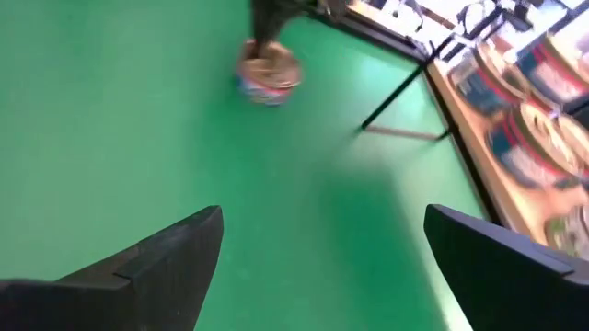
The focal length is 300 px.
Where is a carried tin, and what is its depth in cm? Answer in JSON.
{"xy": [269, 74], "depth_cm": 38.6}
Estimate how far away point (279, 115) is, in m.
0.41
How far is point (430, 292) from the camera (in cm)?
37.8
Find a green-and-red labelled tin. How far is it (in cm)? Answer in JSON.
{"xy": [532, 153], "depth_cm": 30.0}
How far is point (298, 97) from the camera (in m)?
0.45
